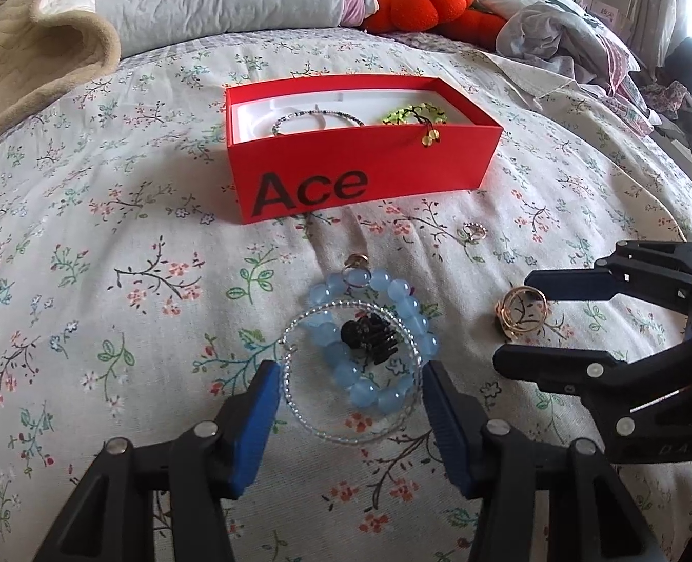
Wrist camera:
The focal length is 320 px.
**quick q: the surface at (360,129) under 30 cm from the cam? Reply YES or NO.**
YES.

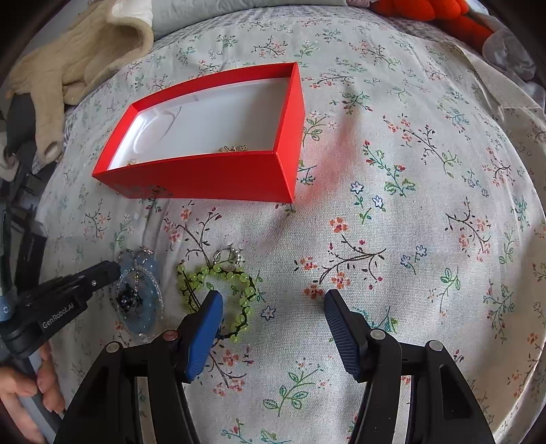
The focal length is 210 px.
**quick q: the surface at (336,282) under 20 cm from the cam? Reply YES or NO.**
YES.

